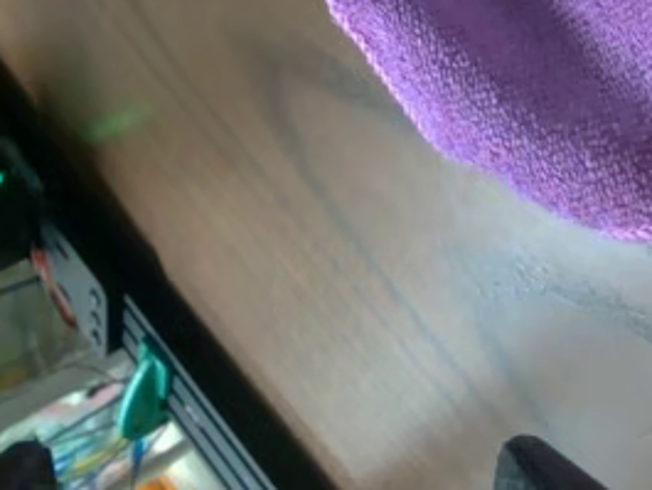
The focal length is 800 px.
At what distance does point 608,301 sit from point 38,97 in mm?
345

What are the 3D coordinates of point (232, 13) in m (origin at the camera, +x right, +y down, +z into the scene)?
(-0.031, -0.075, 0.255)

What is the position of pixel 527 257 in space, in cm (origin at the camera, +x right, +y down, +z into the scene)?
(5.0, 0.3, 20.5)

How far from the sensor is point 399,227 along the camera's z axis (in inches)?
9.38

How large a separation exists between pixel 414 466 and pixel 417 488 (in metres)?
0.011

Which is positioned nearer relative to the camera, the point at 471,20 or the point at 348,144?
the point at 471,20

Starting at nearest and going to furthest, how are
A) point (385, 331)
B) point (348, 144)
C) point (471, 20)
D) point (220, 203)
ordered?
1. point (471, 20)
2. point (348, 144)
3. point (385, 331)
4. point (220, 203)

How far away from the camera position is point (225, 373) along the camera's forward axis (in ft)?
1.248

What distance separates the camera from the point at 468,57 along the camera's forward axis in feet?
0.556

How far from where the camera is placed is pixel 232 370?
0.381m

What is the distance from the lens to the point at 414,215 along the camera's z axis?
0.231 metres

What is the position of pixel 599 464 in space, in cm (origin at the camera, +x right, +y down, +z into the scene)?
(7.1, 5.7, 21.8)

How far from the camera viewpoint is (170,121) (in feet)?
1.057

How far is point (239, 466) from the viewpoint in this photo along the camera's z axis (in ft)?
1.220

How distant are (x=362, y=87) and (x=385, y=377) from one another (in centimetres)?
10.7

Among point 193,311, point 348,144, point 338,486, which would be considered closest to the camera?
point 348,144

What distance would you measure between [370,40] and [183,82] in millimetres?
137

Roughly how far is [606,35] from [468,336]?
0.343 ft

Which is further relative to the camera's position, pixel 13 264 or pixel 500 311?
pixel 13 264

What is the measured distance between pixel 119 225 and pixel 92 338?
6.6cm

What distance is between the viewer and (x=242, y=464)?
368 mm

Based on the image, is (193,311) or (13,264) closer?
(193,311)

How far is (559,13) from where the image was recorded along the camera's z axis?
0.161 metres
